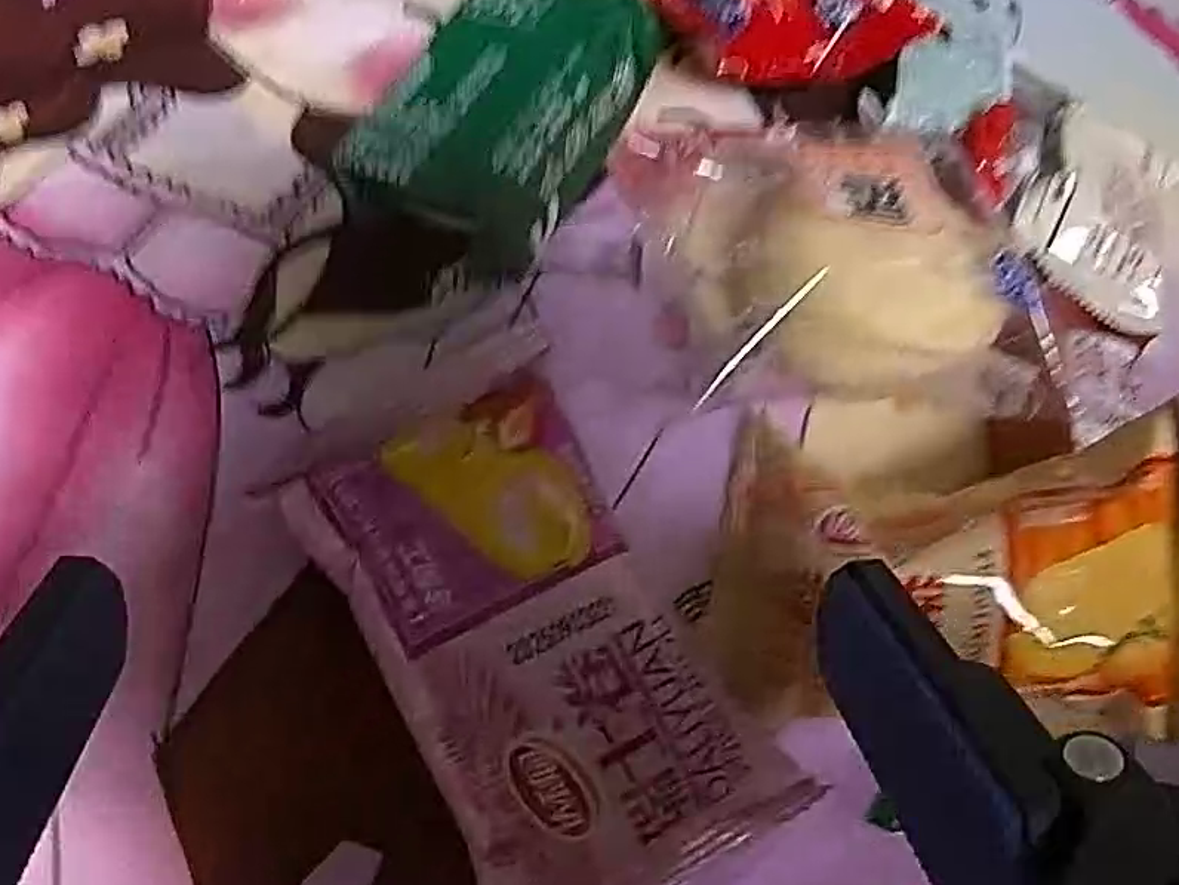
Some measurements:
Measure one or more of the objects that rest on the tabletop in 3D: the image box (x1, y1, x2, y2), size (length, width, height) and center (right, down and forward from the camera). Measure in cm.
1. clear plastic wrapped bread: [616, 127, 1034, 411], [9.2, 5.7, 4.7], [4.8, -3.9, 19.0] cm

